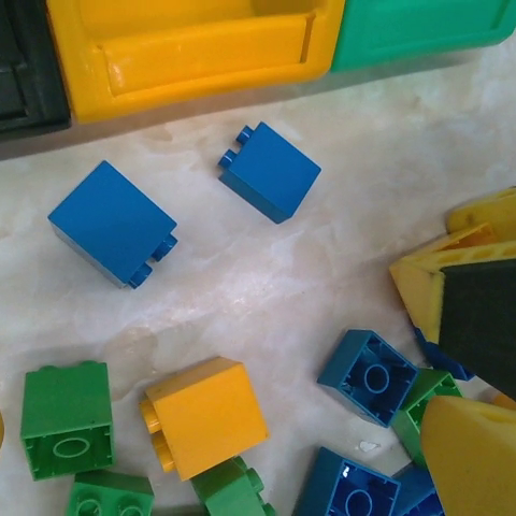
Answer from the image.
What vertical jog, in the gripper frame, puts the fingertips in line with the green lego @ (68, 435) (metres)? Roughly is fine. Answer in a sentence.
The up/down offset of the green lego @ (68, 435) from the tool axis, in the tool frame, is 0.05m down.
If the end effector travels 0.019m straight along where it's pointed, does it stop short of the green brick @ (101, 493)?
Yep.
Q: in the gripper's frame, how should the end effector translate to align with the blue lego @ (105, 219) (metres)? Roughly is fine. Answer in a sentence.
Depth aside, aligning with the blue lego @ (105, 219) needs a move of 0.04m to the left and 0.02m up.
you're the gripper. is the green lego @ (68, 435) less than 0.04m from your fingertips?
Nope.
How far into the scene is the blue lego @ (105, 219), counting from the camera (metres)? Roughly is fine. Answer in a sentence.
The blue lego @ (105, 219) lies at roughly 0.16m from the camera.
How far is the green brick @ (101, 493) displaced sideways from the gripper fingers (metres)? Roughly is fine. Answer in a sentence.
Seen from the wrist camera, the green brick @ (101, 493) is offset from the fingertips by 0.04m to the left.
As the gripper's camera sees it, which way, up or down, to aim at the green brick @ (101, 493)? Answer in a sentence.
The gripper, to aim squarely at the green brick @ (101, 493), must move in the image down.
